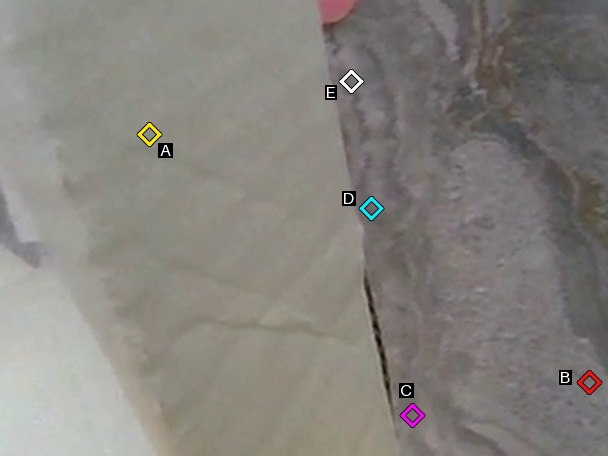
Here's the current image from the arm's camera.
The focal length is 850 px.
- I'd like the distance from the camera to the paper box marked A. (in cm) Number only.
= 5.3
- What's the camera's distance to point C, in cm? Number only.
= 35.0
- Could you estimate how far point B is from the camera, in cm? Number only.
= 32.6
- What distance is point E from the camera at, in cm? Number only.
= 42.2
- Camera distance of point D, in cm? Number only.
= 39.2
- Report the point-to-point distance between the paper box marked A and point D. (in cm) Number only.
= 34.2
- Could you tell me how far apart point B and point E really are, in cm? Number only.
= 18.5
